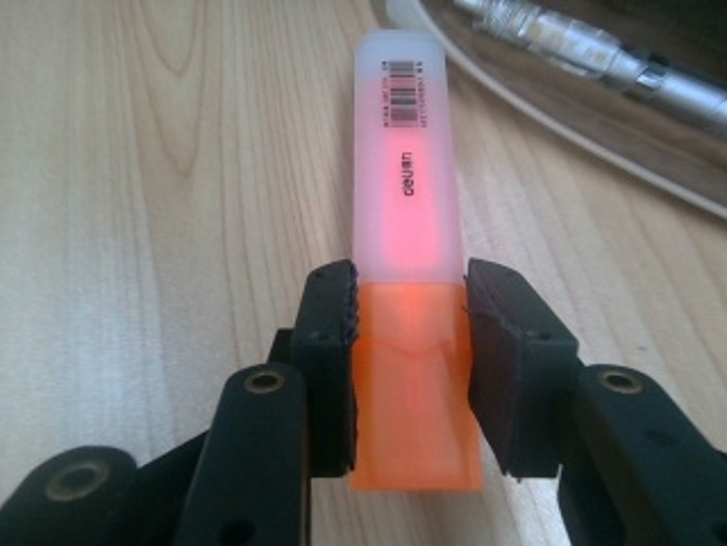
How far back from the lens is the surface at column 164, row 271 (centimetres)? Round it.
13 cm

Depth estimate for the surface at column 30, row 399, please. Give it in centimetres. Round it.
12 cm

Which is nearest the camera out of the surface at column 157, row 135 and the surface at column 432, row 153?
The surface at column 432, row 153

